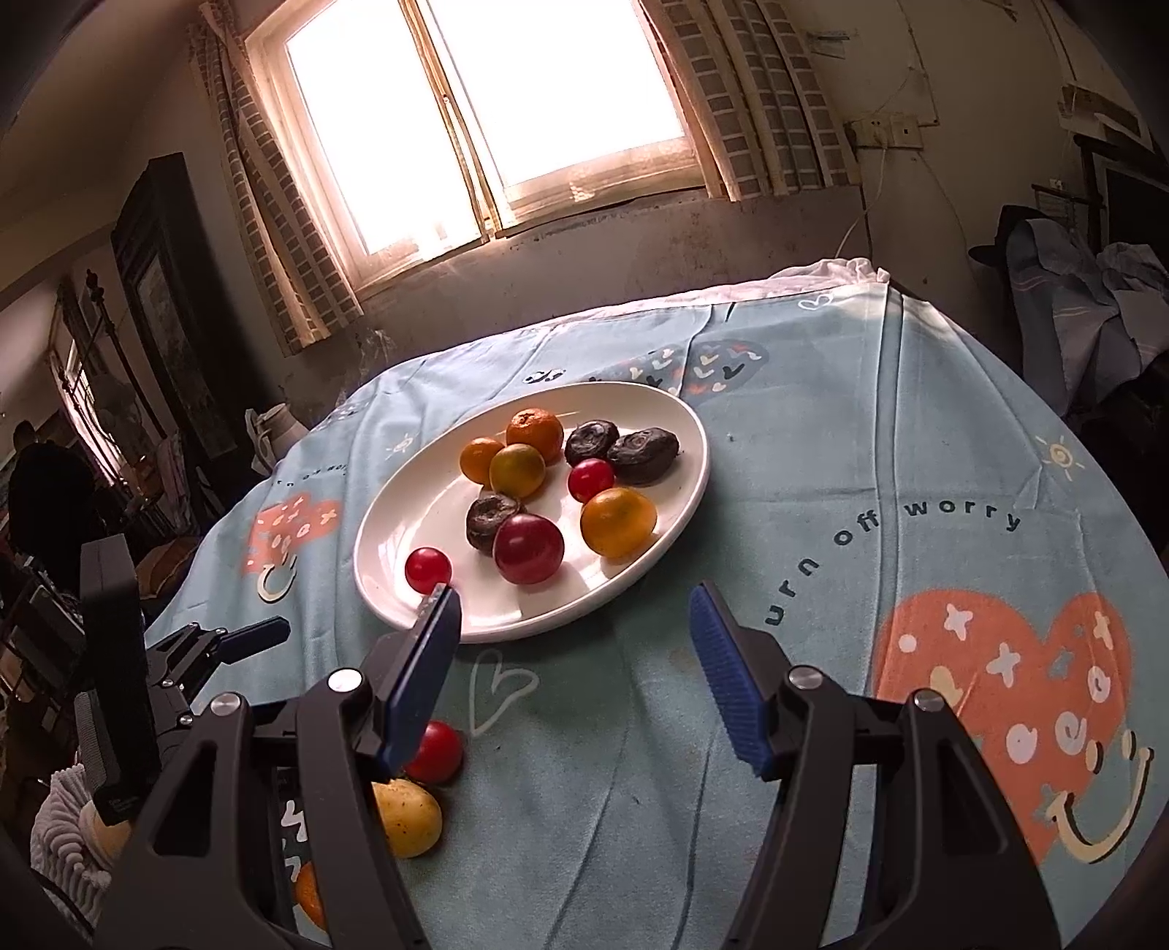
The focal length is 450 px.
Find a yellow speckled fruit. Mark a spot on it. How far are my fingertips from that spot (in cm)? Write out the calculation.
Where the fingertips would meet: pixel (583, 601), depth ≈ 12.9 cm
Yellow speckled fruit: pixel (619, 519), depth ≈ 23.5 cm
Ahead = object depth - fingertip depth = 23.5 - 12.9 = 10.6 cm
Right of the fingertips ≈ 2.0 cm
Down from the fingertips ≈ -1.4 cm
Straight-line distance = √(ahead² + right² + down²) = √(10.6² + 2.0² + (-1.4)²) = 10.9 cm
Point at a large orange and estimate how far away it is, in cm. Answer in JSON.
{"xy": [533, 427], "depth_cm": 33.5}
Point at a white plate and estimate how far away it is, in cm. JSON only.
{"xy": [420, 509], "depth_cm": 35.0}
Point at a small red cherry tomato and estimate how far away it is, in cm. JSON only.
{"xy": [428, 568], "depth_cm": 25.2}
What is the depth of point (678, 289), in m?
1.017
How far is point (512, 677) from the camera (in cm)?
20.9
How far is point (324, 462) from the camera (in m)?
0.531
